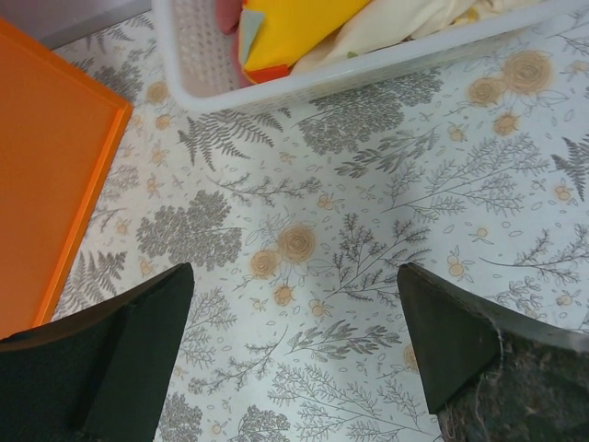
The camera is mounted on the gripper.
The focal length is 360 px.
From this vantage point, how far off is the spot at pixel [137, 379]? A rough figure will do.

Looks like 10 cm.

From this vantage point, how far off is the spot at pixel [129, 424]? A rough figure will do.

Looks like 9 cm.

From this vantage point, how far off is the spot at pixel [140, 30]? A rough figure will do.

Looks like 45 cm.

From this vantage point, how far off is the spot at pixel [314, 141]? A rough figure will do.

Looks like 38 cm.

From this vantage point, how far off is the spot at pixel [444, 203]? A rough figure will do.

Looks like 35 cm.

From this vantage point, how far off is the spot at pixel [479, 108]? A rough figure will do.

Looks like 35 cm.

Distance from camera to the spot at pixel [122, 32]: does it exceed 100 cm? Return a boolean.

false

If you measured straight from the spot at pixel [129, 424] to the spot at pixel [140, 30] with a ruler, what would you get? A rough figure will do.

About 49 cm, straight-line.

